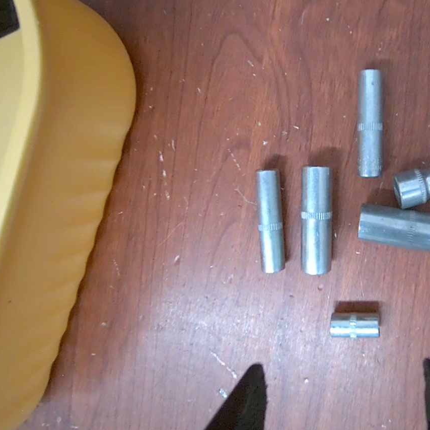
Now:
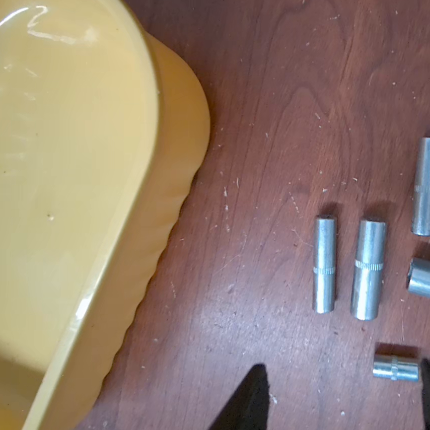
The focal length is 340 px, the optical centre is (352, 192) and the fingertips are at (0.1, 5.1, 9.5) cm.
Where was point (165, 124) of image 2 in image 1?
[58, 66]
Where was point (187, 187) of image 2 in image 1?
[115, 152]
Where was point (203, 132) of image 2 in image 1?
[127, 91]
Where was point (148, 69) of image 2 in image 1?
out of view
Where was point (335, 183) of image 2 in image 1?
[276, 133]
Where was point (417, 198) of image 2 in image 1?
[360, 138]
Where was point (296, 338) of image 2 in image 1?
[250, 306]
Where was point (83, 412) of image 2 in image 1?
[27, 407]
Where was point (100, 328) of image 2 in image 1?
[21, 305]
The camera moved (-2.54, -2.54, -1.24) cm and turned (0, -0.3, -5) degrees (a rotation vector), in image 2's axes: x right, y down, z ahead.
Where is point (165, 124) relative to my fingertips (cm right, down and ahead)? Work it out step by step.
In image 1: (58, 66)
Lens distortion: small
Without the rotation = (58, 66) rotated by (0, 0.3, 5) degrees = (73, 42)
Parallax in x = 73 - 165 = -92 px
Pixels from centre = 73 - 352 = -279 px
Depth = (focal length · move right - pixels from centre · move ahead) / parallax = (340 · (-2.54) - (-279) · (-1.24)) / (-92) = (-863.6 - 345.96) / (-92) = -1209.56 / (-92) = 13.1 cm
Right of the camera = (x - centre x) · depth / focal length = (165 - 352) · 13.1 / 340 = -7.2 cm
Down from the camera = (y - centre y) · depth / focal length = (124 - 192) · 13.1 / 340 = -2.6 cm
From the fingertips = (right, down, depth) - fingertips = (-7.2, -2.6, 13.1) - (0.1, 5.1, 9.5) = (-7.3, -7.7, 3.6) cm
Is that point where the fingertips would close? no
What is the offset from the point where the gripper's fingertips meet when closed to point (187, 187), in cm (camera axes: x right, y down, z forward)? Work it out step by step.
In image 1: (115, 152)
Lens distortion: small
Without the rotation = (115, 152) rotated by (0, 0.3, 5) degrees = (122, 132)
Parallax in x = 122 - 187 = -65 px
Pixels from centre = 122 - 352 = -230 px
Depth = (focal length · move right - pixels from centre · move ahead) / parallax = (340 · (-2.54) - (-230) · (-1.24)) / (-65) = (-863.6 - 285.2) / (-65) = -1148.8 / (-65) = 17.7 cm
Right of the camera = (x - centre x) · depth / focal length = (187 - 352) · 17.7 / 340 = -8.6 cm
Down from the camera = (y - centre y) · depth / focal length = (187 - 192) · 17.7 / 340 = -0.3 cm
From the fingertips = (right, down, depth) - fingertips = (-8.6, -0.3, 17.7) - (0.1, 5.1, 9.5) = (-8.7, -5.4, 8.2) cm
Is that point where the fingertips would close? no
